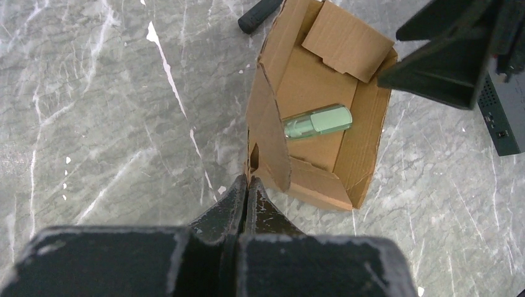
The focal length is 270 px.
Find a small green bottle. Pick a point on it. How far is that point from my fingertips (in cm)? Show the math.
Where the fingertips would meet: pixel (250, 181), depth ≈ 14.9 cm
Small green bottle: pixel (327, 120), depth ≈ 27.7 cm
Ahead = object depth - fingertip depth = 27.7 - 14.9 = 12.8 cm
Right of the fingertips ≈ 7.4 cm
Down from the fingertips ≈ -4.8 cm
Total distance = √(ahead² + right² + down²) = √(12.8² + 7.4² + (-4.8)²) = 15.5 cm
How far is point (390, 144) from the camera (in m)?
0.316
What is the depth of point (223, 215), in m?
0.089
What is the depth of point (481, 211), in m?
0.338
